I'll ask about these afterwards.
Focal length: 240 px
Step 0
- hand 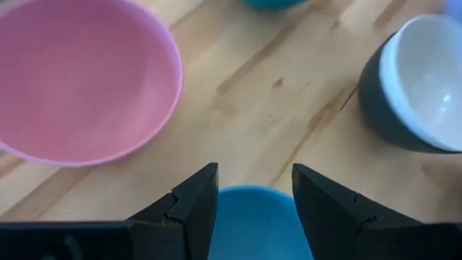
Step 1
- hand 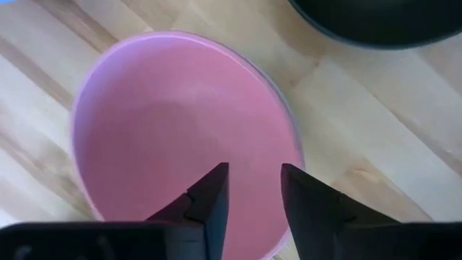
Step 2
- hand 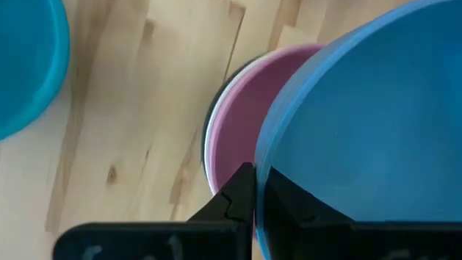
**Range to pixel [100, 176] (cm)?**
23.5

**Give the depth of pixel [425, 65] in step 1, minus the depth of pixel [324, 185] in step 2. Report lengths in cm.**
5.9

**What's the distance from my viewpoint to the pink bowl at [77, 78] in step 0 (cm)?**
24.1

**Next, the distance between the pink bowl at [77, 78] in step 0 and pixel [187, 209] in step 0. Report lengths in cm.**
23.9

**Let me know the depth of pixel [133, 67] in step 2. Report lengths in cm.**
22.4

